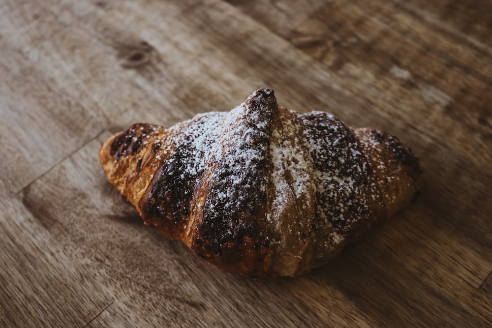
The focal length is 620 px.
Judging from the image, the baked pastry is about 5.6 inches long.
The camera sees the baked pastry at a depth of 10.8 inches.
